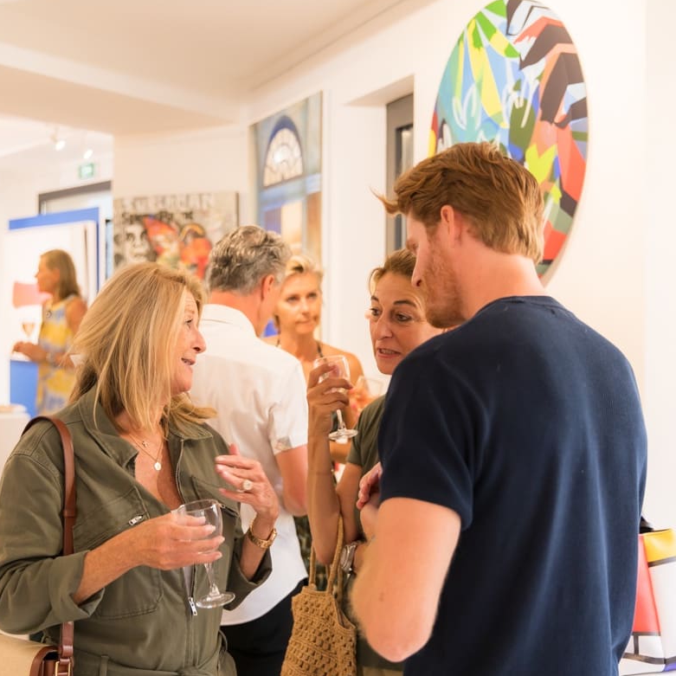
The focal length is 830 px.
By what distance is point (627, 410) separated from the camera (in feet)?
4.08

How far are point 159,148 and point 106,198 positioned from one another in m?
3.58

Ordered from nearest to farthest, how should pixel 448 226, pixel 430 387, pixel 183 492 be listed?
pixel 430 387, pixel 448 226, pixel 183 492

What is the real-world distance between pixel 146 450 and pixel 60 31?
342 cm

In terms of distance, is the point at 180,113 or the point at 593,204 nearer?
the point at 593,204

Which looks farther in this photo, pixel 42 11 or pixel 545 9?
pixel 42 11

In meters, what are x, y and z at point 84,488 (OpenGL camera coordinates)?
(-0.50, -0.30, -1.64)

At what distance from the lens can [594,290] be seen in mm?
2486

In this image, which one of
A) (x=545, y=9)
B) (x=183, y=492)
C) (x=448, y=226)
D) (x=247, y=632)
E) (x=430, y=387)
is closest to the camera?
(x=430, y=387)

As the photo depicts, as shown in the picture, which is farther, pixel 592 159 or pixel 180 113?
pixel 180 113

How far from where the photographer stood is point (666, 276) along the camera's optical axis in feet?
7.62

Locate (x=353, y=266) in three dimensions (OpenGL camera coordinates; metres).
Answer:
(0.08, 0.38, -4.43)

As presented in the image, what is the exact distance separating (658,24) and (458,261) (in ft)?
4.74

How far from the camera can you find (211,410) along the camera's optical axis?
80.3 inches

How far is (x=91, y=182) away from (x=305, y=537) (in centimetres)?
771

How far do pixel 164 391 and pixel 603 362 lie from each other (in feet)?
3.22

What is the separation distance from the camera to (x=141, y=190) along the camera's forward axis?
6.16 meters

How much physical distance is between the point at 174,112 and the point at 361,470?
4179mm

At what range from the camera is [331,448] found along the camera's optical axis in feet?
10.2

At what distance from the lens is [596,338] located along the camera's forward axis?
1231mm

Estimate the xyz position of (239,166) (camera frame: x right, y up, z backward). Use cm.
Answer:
(-67, 117, -569)

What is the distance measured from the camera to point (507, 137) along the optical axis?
2909mm

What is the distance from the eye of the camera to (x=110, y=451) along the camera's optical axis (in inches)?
66.3
